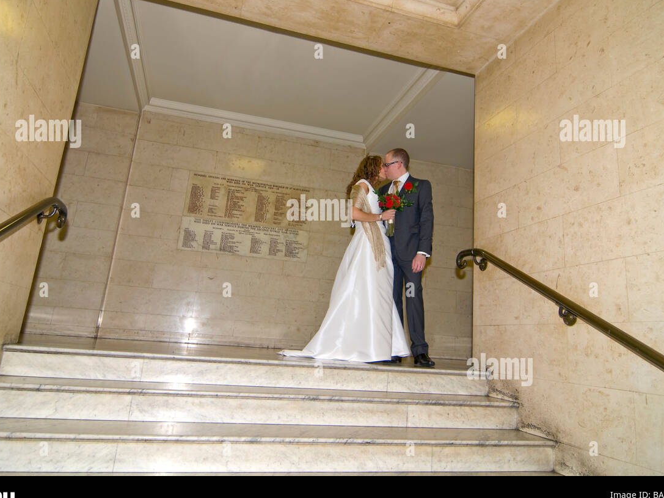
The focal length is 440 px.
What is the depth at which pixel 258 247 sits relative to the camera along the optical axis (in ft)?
23.3

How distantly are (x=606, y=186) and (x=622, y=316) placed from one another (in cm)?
85

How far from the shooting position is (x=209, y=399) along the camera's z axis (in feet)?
8.74

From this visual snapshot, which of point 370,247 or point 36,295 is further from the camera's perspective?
point 36,295

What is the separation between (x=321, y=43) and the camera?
17.5 ft

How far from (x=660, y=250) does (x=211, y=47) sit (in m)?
5.25

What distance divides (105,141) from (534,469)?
6964 mm

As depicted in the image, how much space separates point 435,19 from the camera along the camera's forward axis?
156 inches

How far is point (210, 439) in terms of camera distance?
2.29m

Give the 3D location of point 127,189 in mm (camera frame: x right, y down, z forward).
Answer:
(-3213, -931, 6815)

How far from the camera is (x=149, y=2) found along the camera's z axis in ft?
15.7

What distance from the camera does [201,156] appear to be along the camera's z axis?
7.13m

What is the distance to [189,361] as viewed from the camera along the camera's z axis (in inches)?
117

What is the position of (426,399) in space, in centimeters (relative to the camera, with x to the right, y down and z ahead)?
(64, 103, 308)

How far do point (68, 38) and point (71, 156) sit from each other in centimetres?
397

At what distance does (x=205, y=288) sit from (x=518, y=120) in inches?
194

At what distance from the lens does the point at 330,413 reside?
2.84 meters

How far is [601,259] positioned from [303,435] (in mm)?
2141

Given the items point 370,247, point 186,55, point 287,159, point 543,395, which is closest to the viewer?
point 543,395

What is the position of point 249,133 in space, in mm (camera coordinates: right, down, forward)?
(-1400, -1956, 7392)
